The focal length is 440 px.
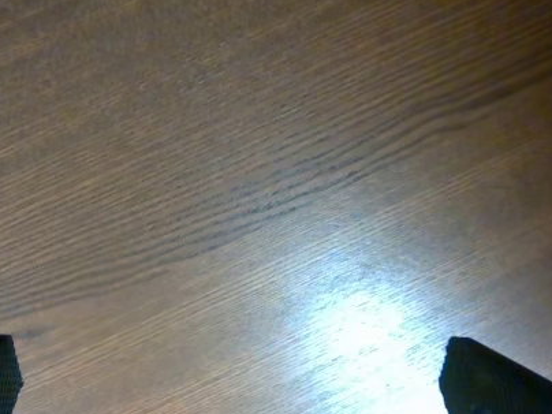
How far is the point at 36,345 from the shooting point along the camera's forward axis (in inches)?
9.28

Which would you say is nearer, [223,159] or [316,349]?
[223,159]

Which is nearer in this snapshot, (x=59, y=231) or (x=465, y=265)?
(x=59, y=231)

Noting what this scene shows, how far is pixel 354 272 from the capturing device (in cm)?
27.3

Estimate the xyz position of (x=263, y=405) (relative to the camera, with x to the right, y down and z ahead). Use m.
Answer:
(-0.009, 0.124, 0.281)

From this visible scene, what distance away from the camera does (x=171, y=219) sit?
0.24m

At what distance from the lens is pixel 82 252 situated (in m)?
0.23

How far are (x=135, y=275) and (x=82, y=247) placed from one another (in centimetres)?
3.3

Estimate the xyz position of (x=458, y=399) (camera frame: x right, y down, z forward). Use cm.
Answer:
(3.6, 3.8, 9.3)

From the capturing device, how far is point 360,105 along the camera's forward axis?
24.7 centimetres

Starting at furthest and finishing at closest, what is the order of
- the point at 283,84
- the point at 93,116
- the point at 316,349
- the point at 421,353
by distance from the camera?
the point at 421,353 > the point at 316,349 > the point at 283,84 > the point at 93,116

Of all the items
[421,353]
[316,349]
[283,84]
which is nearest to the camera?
[283,84]

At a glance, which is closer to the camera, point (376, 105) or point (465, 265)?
point (376, 105)

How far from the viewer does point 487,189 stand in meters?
0.28

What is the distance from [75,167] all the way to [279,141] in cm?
10.8

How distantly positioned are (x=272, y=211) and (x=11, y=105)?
14.5 centimetres

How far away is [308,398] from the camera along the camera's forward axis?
0.29 metres

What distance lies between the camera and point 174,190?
0.766 feet

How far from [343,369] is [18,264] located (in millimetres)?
204

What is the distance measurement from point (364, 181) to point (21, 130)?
18.5 centimetres

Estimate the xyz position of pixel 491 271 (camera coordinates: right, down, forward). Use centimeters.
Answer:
(13.5, 4.0, 29.7)

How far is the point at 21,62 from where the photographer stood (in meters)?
0.20

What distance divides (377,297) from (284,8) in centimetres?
17.6
